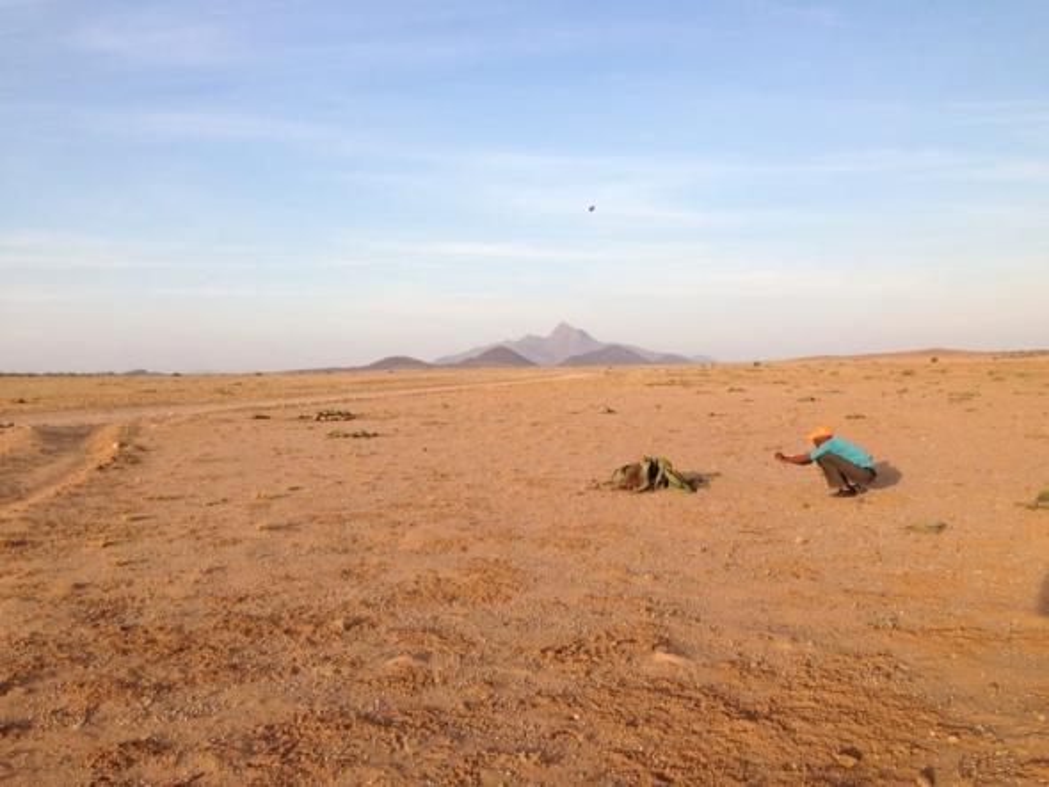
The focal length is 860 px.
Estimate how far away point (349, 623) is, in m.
6.289
